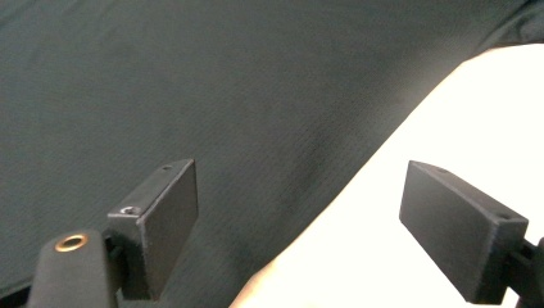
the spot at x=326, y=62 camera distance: 17.6 cm
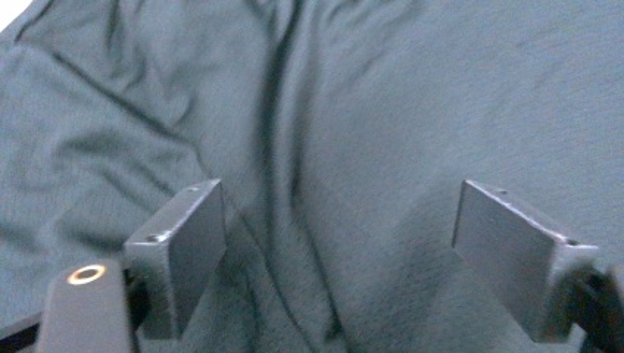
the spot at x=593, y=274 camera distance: 6.6 cm
